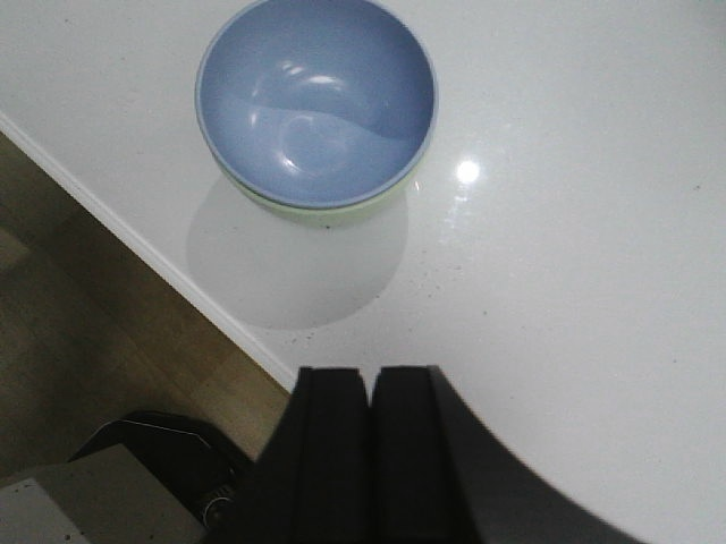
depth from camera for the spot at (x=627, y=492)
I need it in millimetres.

299 mm

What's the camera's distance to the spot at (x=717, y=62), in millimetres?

414 mm

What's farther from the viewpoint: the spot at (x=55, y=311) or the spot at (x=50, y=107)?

the spot at (x=55, y=311)

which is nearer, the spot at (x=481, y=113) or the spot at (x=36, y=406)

the spot at (x=481, y=113)

